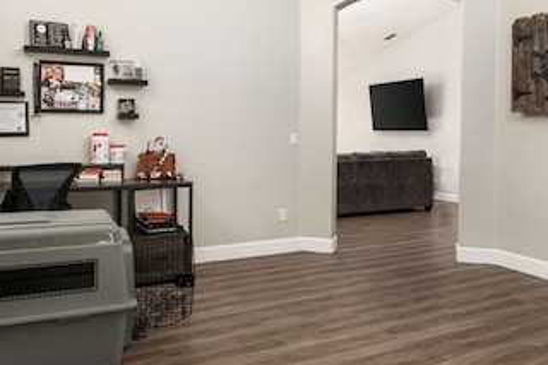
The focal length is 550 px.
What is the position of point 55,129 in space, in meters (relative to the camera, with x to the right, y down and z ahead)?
(-1.64, -0.41, 4.25)

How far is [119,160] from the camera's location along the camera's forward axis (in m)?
4.37

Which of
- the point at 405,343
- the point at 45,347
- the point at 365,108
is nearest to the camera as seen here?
the point at 45,347

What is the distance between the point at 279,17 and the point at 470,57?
1767 millimetres

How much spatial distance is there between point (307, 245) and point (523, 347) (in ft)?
8.31

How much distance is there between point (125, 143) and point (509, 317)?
10.1 ft

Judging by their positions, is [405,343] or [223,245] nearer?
[405,343]

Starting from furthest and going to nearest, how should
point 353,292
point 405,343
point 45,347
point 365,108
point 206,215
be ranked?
point 365,108, point 206,215, point 353,292, point 405,343, point 45,347

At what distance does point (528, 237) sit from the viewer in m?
4.56

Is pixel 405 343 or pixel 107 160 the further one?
pixel 107 160

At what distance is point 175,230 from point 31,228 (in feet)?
5.48

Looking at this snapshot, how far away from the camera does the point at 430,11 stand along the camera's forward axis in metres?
9.20

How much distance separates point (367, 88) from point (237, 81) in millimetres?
6896

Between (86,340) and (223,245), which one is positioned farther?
(223,245)

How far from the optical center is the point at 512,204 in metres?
4.67

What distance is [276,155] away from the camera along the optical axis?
5.18 meters

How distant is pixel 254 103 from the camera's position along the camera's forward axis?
502 cm

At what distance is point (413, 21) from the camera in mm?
9670

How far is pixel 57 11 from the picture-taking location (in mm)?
4197

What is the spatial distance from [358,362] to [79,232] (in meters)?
1.50

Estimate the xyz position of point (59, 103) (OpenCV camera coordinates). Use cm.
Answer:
(-162, -61, 424)

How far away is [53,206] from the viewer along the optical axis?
10.9ft

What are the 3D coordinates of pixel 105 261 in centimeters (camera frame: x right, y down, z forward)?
(-74, 34, 252)
